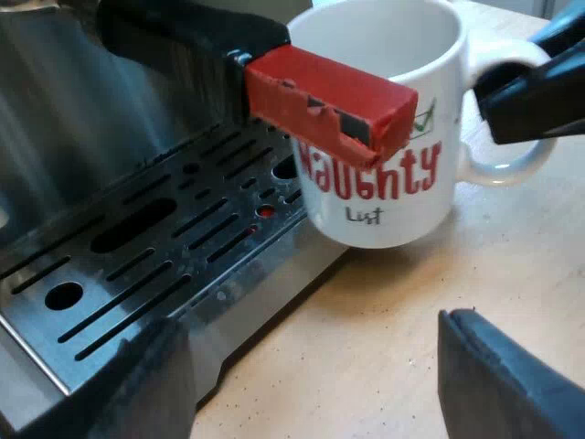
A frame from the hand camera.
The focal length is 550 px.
Distance from camera: which is greater, the white mug near (384, 174) or the handle near (512, 165)?
=> the handle
What's the camera's distance to the spot at (162, 283)? No need to be exact.
=> 288 mm
Which one is more in the foreground, the spot at (301, 357) or the spot at (473, 387)?
=> the spot at (473, 387)
Find the distance between the light wooden table near (439, 283) and the white mug near (384, 174). No need to be exact.
=> 124 mm
